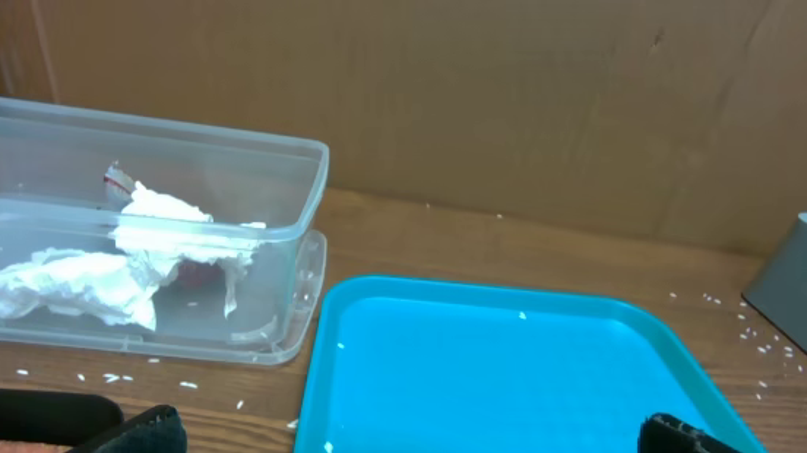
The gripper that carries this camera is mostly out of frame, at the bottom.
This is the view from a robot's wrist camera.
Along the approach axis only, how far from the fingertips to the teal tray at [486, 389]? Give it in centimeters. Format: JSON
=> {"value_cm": 19.4}
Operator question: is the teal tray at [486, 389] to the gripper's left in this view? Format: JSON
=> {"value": false}
